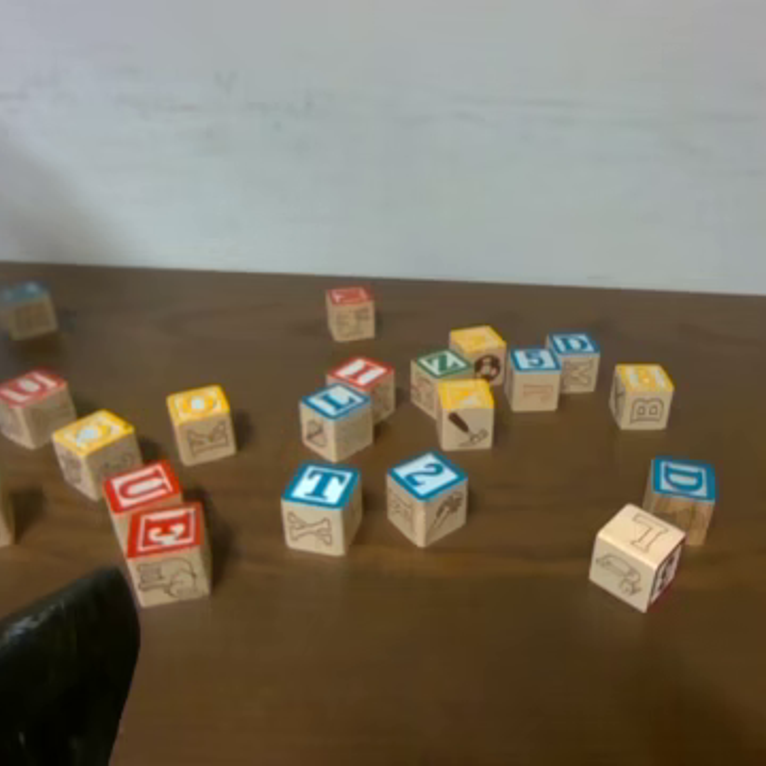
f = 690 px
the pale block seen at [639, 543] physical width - 1.5 in
